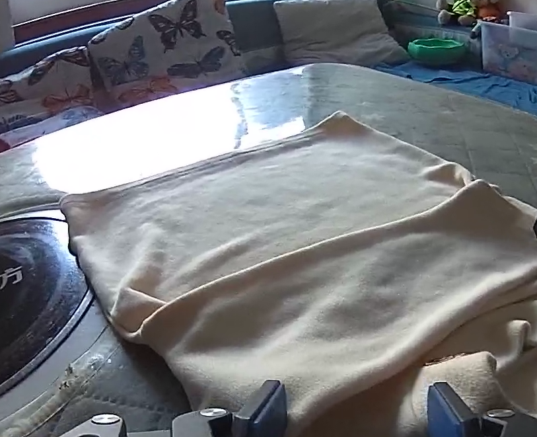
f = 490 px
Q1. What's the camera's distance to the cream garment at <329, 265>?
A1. About 24.8 centimeters.

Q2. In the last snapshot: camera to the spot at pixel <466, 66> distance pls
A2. About 206.2 centimeters.

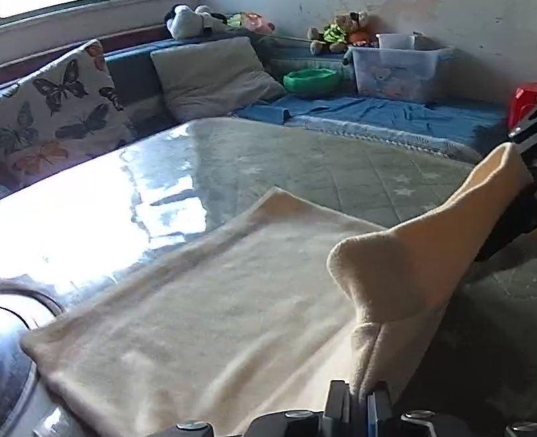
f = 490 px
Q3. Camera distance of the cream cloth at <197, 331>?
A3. About 31.6 centimeters.

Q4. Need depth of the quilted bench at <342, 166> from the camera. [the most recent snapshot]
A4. About 57.9 centimeters.

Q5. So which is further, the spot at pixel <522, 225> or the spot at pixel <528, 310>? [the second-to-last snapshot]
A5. The spot at pixel <522, 225>.

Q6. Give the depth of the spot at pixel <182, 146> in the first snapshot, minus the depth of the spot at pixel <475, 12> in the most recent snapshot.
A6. -144.7 centimeters.

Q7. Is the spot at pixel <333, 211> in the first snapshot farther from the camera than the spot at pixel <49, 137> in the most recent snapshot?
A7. No.

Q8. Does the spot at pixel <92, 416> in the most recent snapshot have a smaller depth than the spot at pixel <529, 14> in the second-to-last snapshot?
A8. Yes.

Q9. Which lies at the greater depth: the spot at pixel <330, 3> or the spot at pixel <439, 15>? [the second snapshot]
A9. The spot at pixel <330, 3>.

